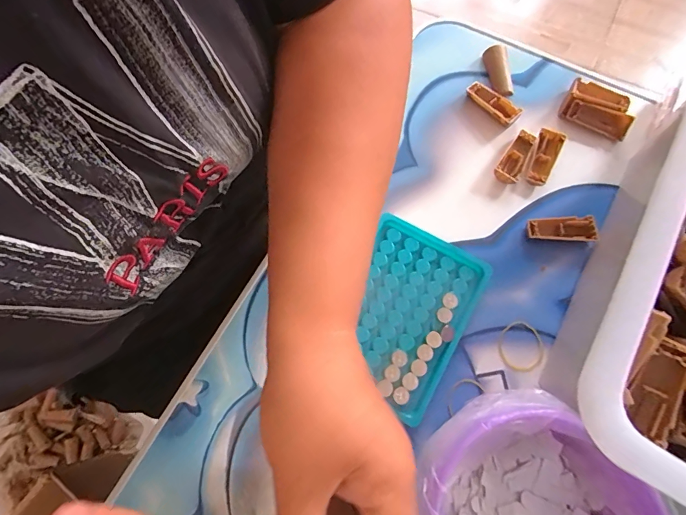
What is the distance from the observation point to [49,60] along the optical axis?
0.144 metres

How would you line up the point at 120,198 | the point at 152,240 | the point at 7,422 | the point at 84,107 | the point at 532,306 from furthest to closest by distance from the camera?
the point at 7,422
the point at 532,306
the point at 152,240
the point at 120,198
the point at 84,107

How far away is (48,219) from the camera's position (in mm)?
165

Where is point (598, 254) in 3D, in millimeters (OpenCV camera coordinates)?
(194, -2, 304)

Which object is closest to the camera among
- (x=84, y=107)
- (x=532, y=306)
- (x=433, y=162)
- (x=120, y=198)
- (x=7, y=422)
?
(x=84, y=107)

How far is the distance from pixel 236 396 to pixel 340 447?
0.465 ft

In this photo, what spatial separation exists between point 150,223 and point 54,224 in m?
0.041

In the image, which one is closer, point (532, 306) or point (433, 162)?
point (532, 306)

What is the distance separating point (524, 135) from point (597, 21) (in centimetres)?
110.1

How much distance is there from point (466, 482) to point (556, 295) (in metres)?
0.158

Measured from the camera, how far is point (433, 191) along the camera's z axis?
33.0 centimetres

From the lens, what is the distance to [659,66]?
1.026m

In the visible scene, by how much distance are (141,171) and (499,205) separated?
0.266 metres

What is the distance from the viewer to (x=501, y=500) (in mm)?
216

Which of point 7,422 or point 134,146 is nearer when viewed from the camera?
point 134,146

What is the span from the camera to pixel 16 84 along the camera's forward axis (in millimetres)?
144

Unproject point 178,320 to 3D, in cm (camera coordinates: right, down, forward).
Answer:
(-14.9, 5.7, 35.5)

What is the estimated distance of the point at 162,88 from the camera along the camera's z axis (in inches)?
6.76

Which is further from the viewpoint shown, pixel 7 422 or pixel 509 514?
pixel 7 422

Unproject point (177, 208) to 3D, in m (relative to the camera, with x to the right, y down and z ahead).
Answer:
(-0.087, -0.026, 0.206)

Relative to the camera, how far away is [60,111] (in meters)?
0.156

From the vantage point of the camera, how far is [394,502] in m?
0.168

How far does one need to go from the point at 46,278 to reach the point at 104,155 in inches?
2.30
